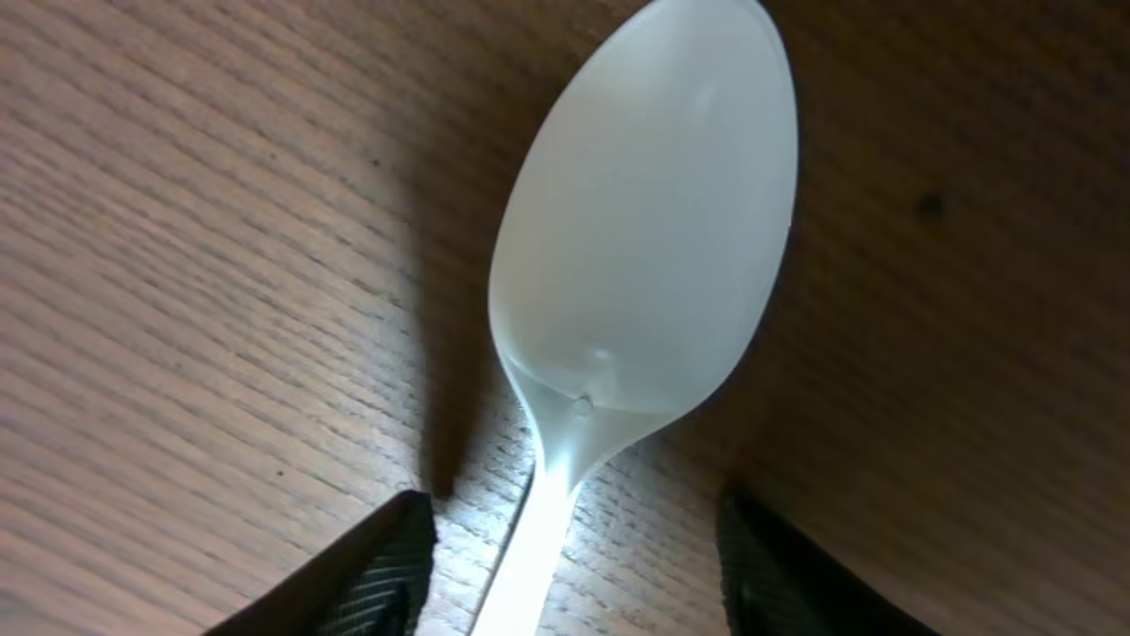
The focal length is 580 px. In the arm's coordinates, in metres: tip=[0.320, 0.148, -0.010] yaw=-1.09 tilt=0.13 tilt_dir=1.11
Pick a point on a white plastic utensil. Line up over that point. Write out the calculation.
White plastic utensil: at (648, 211)
Where the gripper would land: (564, 511)
Gap right in the image ≈ 0.011 m
Gap up in the image ≈ 0.052 m
Image right, in the arm's axes = (cos(yaw), sin(yaw)) = (cos(-1.09), sin(-1.09)) = (0.462, -0.887)
Image up, in the arm's axes = (-sin(yaw), cos(yaw)) = (0.887, 0.462)
Move = gap right * image right + gap up * image up = 0.011 * (0.462, -0.887) + 0.052 * (0.887, 0.462) = (0.051, 0.014) m
Target = tip + move = (0.320, 0.148) + (0.051, 0.014) = (0.371, 0.162) m
Length of the move = sqrt(0.051^2 + 0.014^2) = 0.053 m
Lined up before moving (within 0.02 m)? 0.053 >= 0.02, so no
